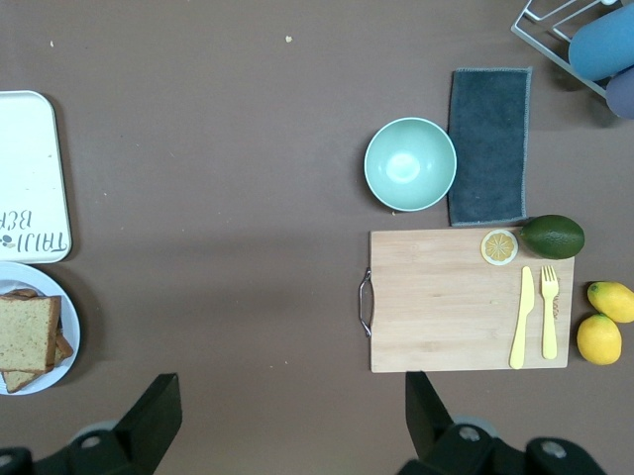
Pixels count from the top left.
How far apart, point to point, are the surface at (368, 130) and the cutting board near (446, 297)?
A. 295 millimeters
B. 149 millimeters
A. 295 millimeters
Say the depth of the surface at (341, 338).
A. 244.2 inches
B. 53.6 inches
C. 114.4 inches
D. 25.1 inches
D. 25.1 inches
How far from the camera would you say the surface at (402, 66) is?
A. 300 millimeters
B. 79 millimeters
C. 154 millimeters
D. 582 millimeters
D. 582 millimeters
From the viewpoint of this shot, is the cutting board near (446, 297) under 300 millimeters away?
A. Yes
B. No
B. No
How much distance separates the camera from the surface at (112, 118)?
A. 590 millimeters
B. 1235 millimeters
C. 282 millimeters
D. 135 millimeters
A. 590 millimeters
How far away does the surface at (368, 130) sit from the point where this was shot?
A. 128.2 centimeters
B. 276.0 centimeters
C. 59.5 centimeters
C. 59.5 centimeters
